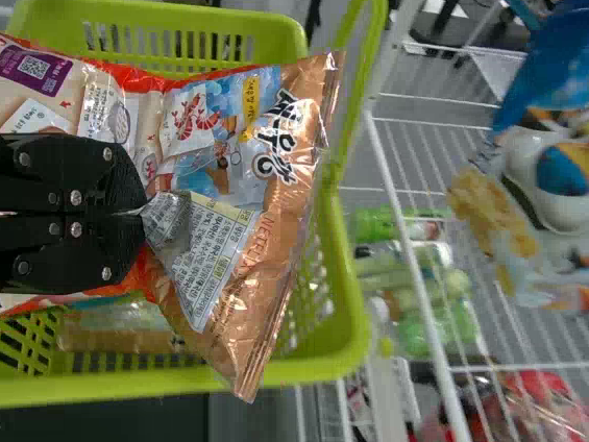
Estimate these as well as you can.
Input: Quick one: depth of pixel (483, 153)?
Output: 443 mm
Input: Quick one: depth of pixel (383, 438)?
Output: 552 mm
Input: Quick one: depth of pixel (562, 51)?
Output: 377 mm
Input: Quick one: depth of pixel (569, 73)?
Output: 369 mm
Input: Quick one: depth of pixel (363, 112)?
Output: 555 mm
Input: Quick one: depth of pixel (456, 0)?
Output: 1980 mm
